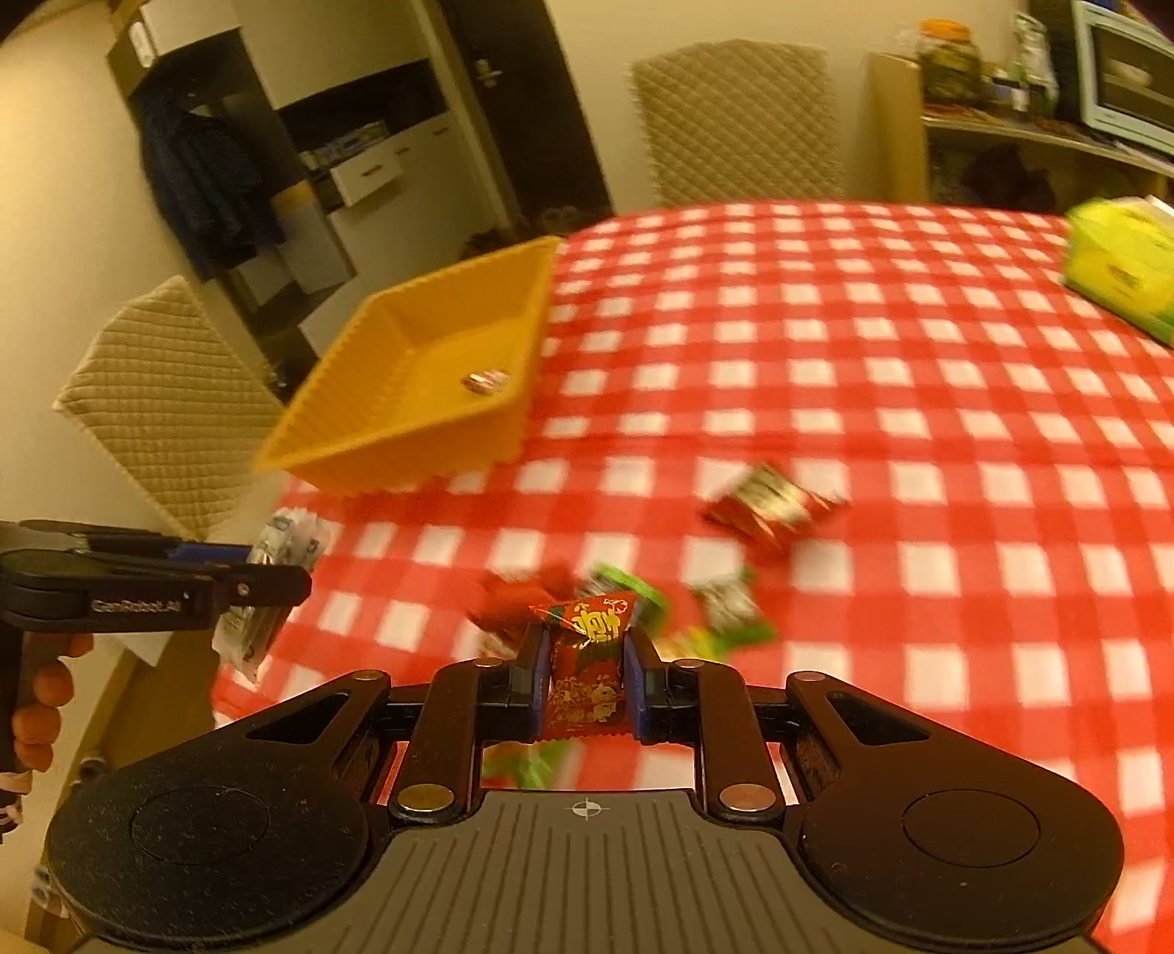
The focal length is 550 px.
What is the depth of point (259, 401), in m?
1.179
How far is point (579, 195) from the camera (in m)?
2.898
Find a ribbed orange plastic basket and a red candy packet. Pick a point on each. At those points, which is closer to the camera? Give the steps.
Ribbed orange plastic basket: at (381, 372), depth ≈ 50.0 cm
Red candy packet: at (768, 508), depth ≈ 24.7 cm
Compare the depths: 24.7 < 50.0
Answer: red candy packet
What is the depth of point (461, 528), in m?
0.340
